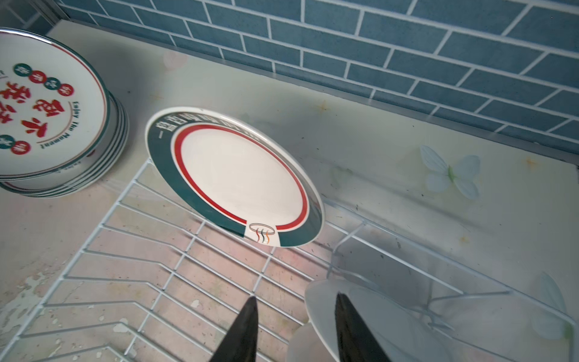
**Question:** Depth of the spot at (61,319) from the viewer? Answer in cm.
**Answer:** 28.4 centimetres.

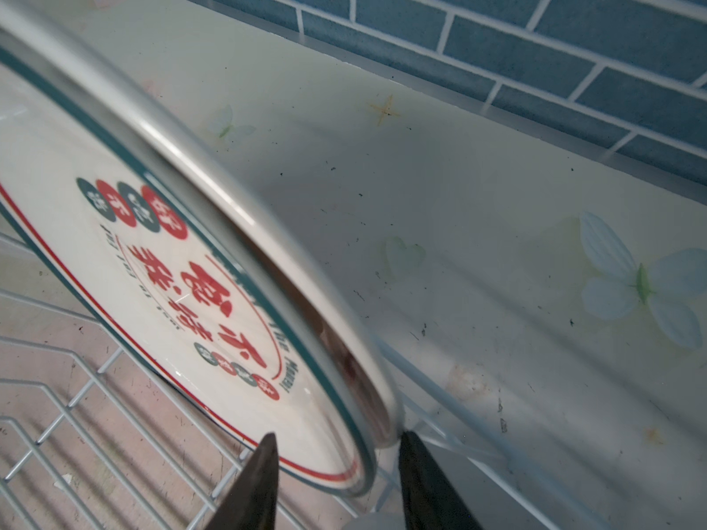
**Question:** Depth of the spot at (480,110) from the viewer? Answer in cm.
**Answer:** 31.4 centimetres.

